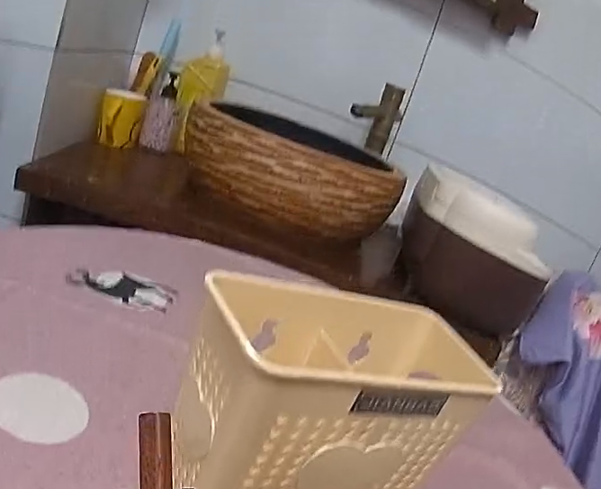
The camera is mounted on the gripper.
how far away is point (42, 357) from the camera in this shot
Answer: Around 37.0 cm.
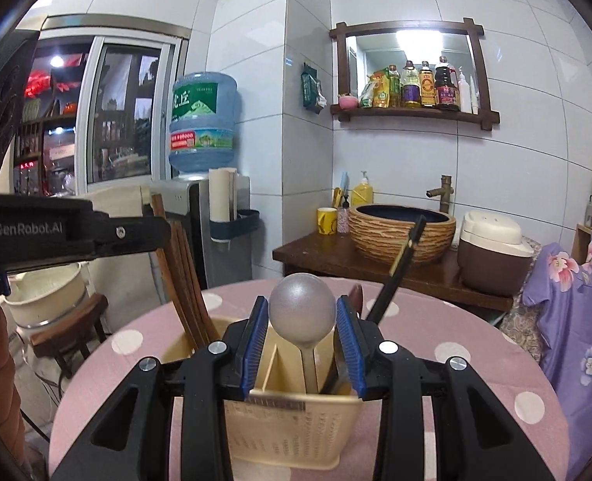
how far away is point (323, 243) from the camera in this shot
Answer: Around 90.0 cm.
